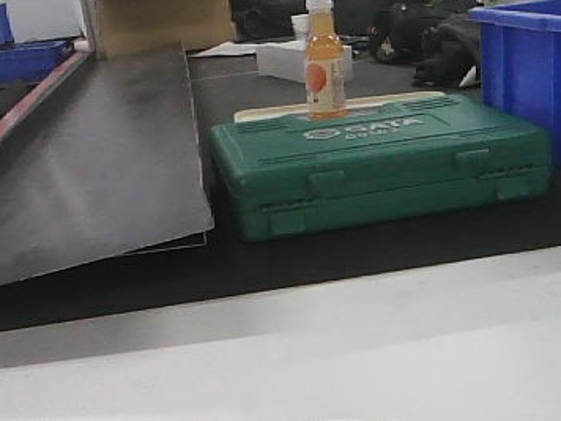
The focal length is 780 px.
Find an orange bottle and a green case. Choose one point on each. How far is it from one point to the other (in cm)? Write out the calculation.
Orange bottle: pixel (323, 52), depth ≈ 120.8 cm
Green case: pixel (397, 160), depth ≈ 78.9 cm
Difference across the image ≈ 24.1 cm
Depth difference = 120.8 - 78.9 = 41.9 cm
Total distance = sqrt(difference across the image^2 + depth difference^2) = sqrt(24.1^2 + 41.9^2) = 48.3 cm
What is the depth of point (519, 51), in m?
0.957
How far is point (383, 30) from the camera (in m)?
2.047
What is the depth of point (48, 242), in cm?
76.5
